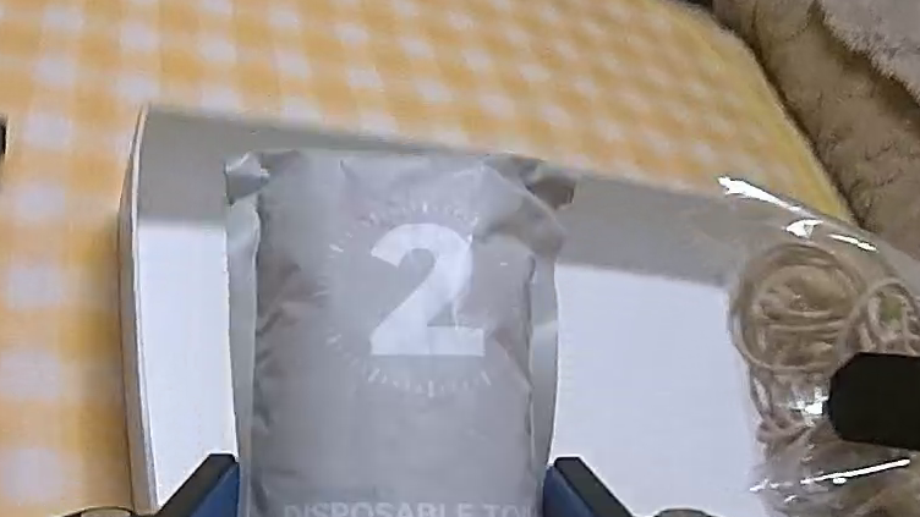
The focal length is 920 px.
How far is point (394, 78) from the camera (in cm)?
47.0
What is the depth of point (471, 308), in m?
0.14
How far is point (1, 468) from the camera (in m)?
0.25
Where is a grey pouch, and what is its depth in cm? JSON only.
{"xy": [387, 285], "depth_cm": 13.5}
